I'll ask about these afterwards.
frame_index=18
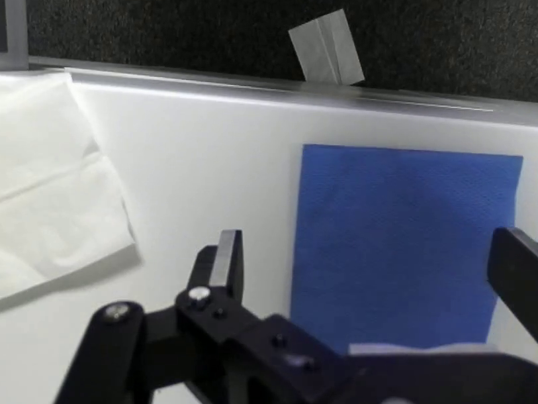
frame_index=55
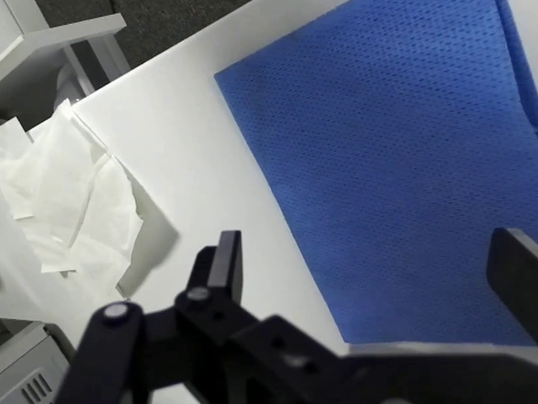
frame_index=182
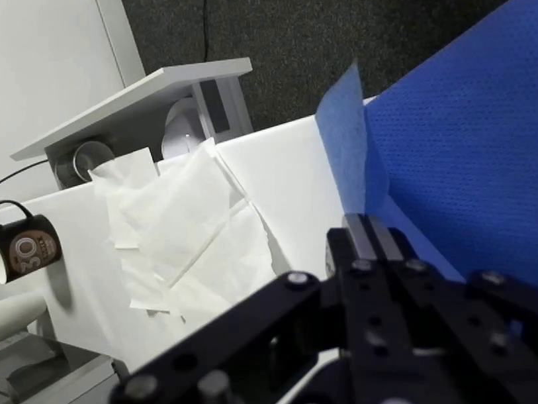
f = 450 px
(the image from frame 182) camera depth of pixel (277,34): 1445 mm
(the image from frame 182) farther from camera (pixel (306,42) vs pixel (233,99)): pixel (306,42)
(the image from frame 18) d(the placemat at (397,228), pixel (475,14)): 1058 mm
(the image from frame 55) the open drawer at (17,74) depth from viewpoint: 663 mm
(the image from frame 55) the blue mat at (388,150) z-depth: 291 mm
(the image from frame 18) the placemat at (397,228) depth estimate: 404 mm
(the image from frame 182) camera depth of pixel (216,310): 499 mm
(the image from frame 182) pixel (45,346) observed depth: 878 mm
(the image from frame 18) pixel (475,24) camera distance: 1212 mm
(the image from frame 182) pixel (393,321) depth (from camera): 97 mm
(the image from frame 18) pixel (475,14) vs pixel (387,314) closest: pixel (387,314)
